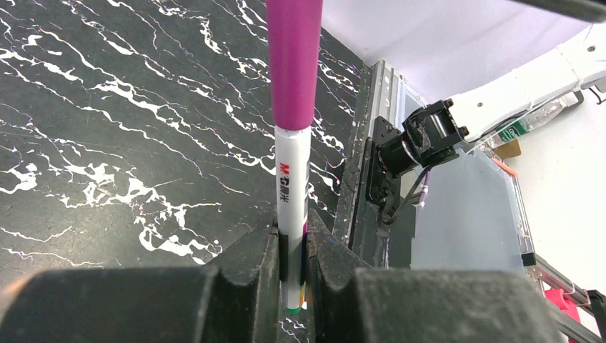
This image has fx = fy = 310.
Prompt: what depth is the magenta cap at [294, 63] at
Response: approx. 6.7 centimeters

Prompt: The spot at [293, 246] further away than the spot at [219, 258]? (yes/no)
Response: yes

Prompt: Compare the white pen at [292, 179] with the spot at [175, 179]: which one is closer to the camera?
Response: the white pen at [292, 179]

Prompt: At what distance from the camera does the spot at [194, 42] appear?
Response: approx. 42.2 centimeters

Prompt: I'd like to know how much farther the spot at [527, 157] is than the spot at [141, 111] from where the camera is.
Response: approx. 217.9 centimeters

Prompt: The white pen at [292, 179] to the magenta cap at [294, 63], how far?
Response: approx. 3.4 centimeters

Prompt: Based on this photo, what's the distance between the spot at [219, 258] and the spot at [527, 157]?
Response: approx. 310.3 centimeters

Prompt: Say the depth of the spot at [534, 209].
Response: approx. 224.2 centimeters

